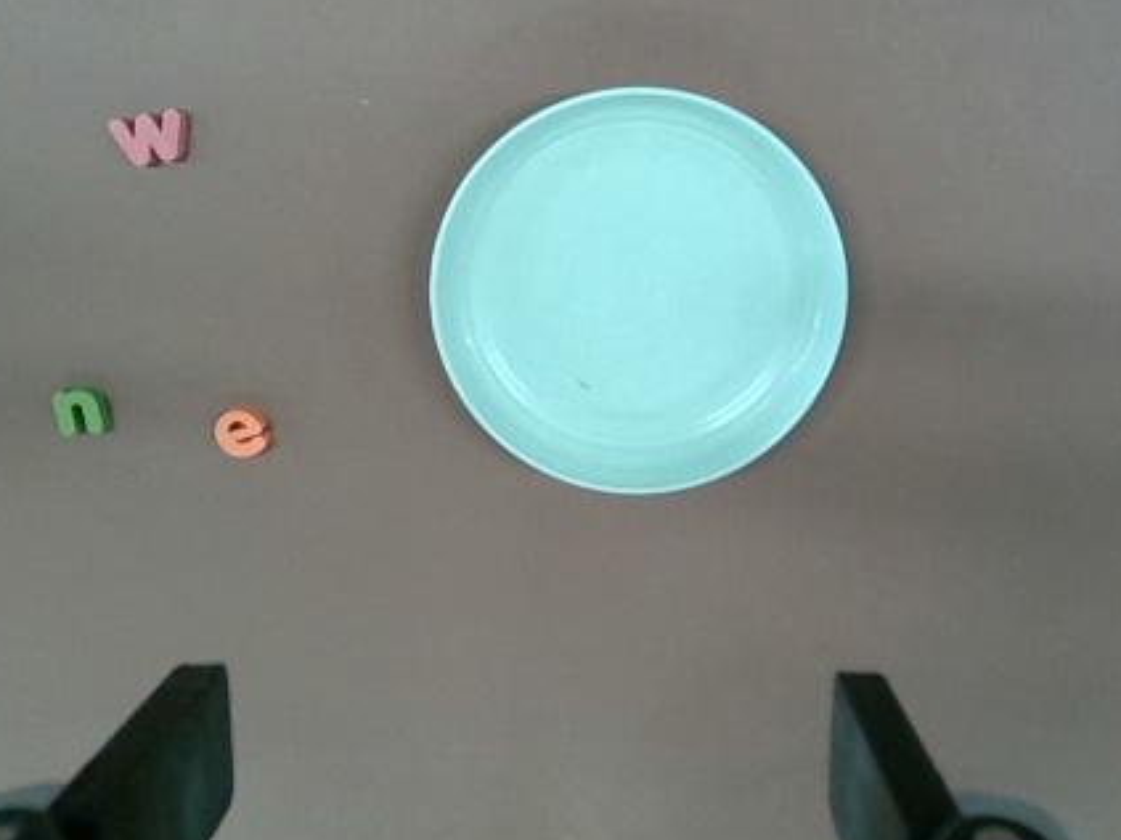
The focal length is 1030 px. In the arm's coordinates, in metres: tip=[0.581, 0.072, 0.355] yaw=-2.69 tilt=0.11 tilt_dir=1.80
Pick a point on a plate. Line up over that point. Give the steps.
Plate: pixel (640, 276)
Where the gripper would land: (595, 284)
Gap right in the picture ≈ 0.021 m
Gap up in the picture ≈ 0.004 m
Picture right, in the arm's axes = (cos(yaw), sin(yaw)) = (cos(-2.69), sin(-2.69)) = (-0.900, -0.436)
Picture up, in the arm's axes = (-sin(yaw), cos(yaw)) = (0.436, -0.900)
Move = gap right · picture right + gap up · picture up = 0.021 · (-0.900, -0.436) + 0.004 · (0.436, -0.900) = (-0.017, -0.013) m
New position = tip + move = (0.581, 0.072) + (-0.017, -0.013) = (0.564, 0.059) m
Distance to move = √((-0.017)² + (-0.013)²) = 0.021 m
Lined up to begin with (within 0.02 m)? 0.021 ≥ 0.02, so no
